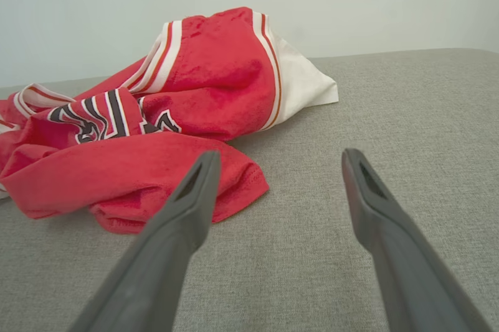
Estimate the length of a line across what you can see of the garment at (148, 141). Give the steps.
True span ≈ 26.0 cm
Endpoints: (15, 202), (315, 67)
Span in pixels = sqrt((315 - 15)^2 + (202 - 67)^2) = 329 px
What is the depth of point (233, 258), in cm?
19.9
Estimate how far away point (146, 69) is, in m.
0.243
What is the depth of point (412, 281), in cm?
6.7
